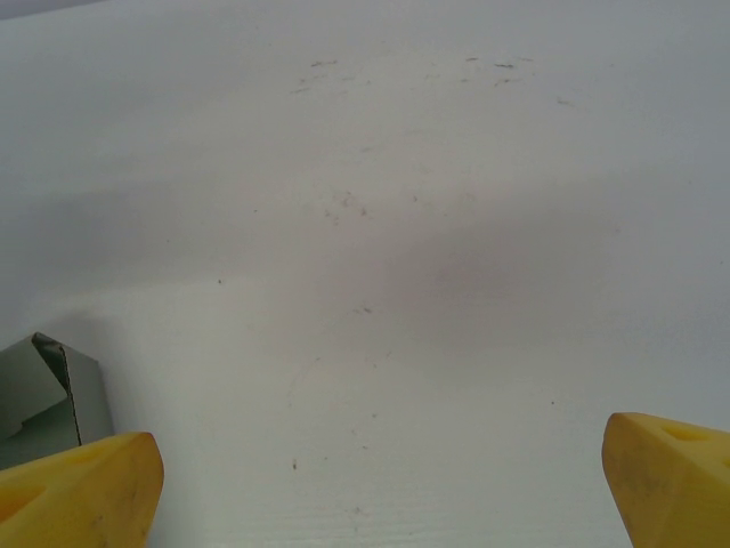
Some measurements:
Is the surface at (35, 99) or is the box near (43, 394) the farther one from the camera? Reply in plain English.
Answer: Comparing the surface at (35, 99) with the box near (43, 394), the object at greater depth is the surface at (35, 99).
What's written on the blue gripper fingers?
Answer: The fingers are yellow, with no visible writing.
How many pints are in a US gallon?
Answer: 8 pints
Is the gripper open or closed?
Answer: Open
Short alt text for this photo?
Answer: Scuffed white surface seen between two gripper fingers
